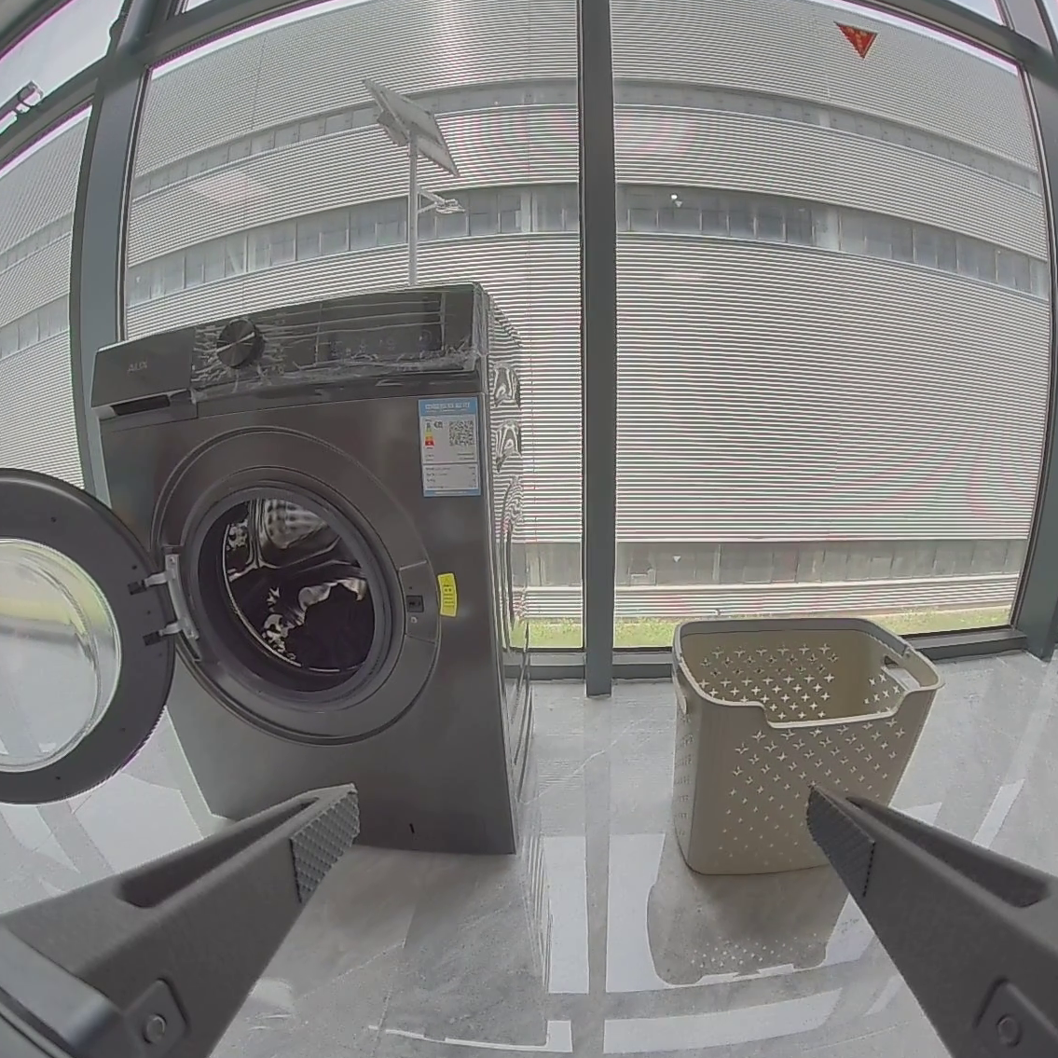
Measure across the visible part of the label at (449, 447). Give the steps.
Physical size ≈ 10.7 cm
Edges: (448, 398), (451, 495)
Apparent size = √((451 − 448)² + (495 − 398)²) = 97 px
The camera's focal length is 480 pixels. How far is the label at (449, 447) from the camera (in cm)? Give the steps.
Depth = focal length × physical size ÷ apparent size = 480 × 10.7 ÷ 97 = 52.9 cm
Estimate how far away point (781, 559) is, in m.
1.229
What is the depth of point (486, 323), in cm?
49.9
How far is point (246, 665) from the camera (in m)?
0.625
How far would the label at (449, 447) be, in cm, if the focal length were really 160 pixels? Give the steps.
Depth = focal length × physical size ÷ apparent size = 160 × 10.7 ÷ 97 = 17.6 cm
